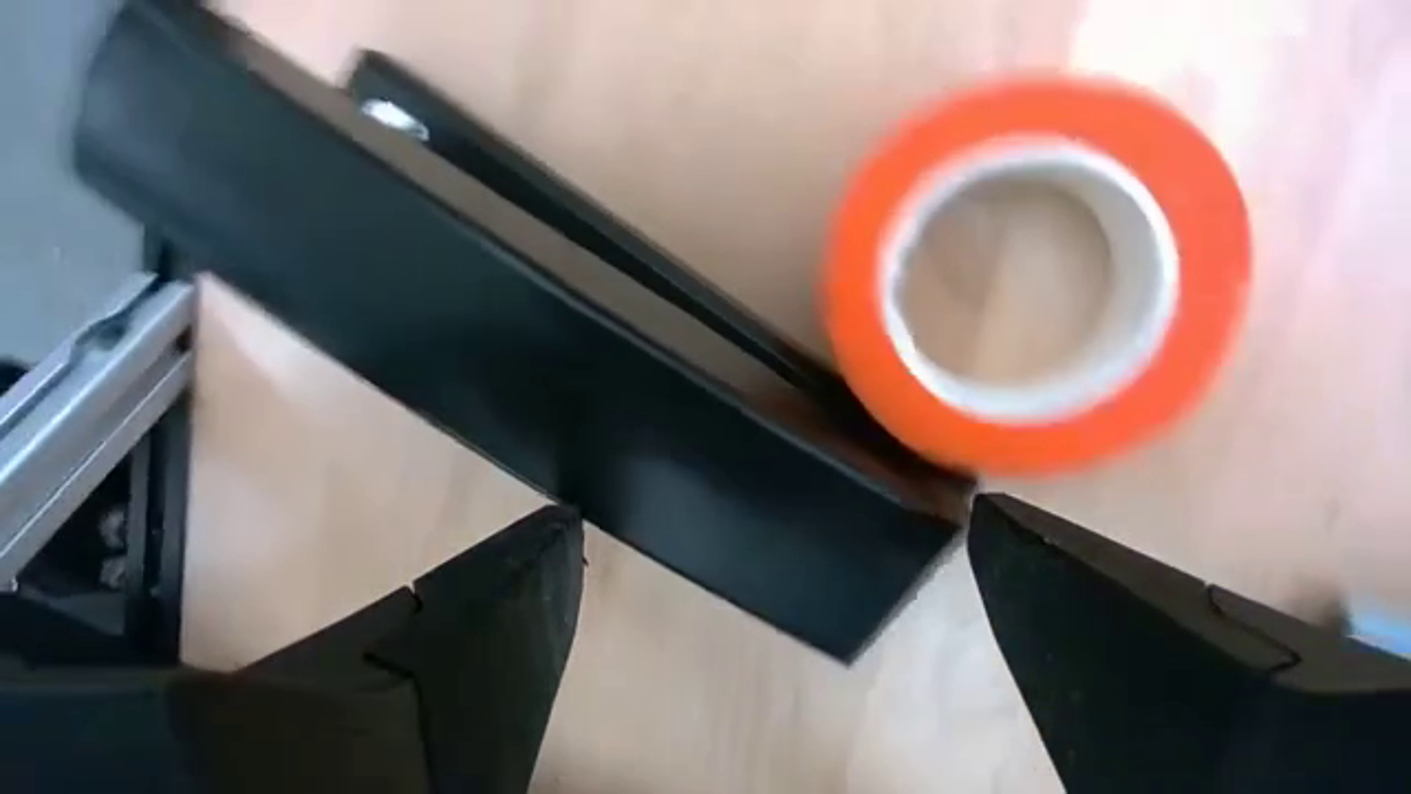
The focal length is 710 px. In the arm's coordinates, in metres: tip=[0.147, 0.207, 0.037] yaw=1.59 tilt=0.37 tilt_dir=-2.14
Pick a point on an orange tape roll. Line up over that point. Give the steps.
Orange tape roll: pixel (1037, 270)
Spot straight below the gripper: (776, 522)
Gap right in the image: about 0.039 m
Gap up in the image: about 0.039 m
Image right, in the arm's axes = (cos(yaw), sin(yaw)) = (cos(1.59), sin(1.59)) = (-0.019, 1.000)
Image up, in the arm's axes = (-sin(yaw), cos(yaw)) = (-1.000, -0.019)
Move = gap right * image right + gap up * image up = 0.039 * (-0.019, 1.000) + 0.039 * (-1.000, -0.019) = (-0.040, 0.038) m
Target = tip + move = (0.147, 0.207) + (-0.040, 0.038) = (0.107, 0.245) m
Length of the move = sqrt((-0.040)^2 + 0.038^2) = 0.055 m
Lined up already (within 0.02 m)? 0.055 >= 0.02, so no
